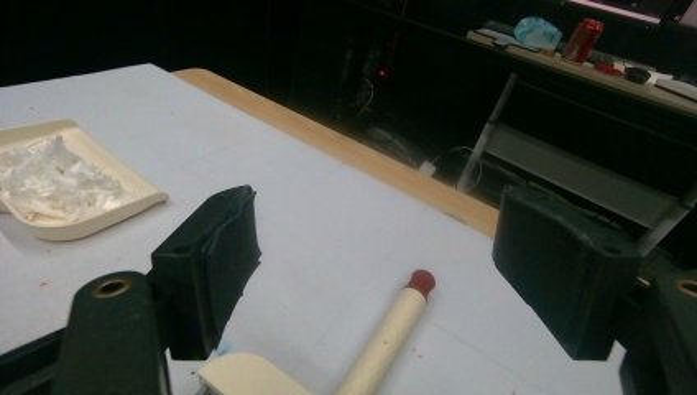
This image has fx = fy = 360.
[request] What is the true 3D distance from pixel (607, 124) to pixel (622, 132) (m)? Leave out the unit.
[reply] 0.058
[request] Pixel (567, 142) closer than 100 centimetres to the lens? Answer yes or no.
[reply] No
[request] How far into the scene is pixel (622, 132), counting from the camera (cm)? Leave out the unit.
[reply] 132.2
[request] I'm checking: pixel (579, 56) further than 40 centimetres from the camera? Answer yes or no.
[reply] Yes
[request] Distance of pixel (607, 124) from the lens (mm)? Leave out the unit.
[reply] 1338
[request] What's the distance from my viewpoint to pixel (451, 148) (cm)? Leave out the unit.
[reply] 180.5
